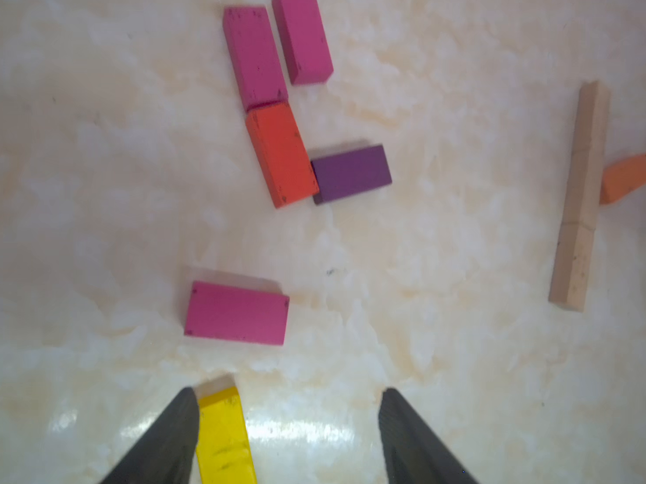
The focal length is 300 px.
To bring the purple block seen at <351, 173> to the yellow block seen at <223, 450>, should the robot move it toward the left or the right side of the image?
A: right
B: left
B

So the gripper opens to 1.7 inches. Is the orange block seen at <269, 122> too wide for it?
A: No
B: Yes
A

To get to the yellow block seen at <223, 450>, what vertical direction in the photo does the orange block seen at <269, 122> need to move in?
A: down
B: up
A

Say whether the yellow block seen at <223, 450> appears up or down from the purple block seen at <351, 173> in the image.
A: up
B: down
B

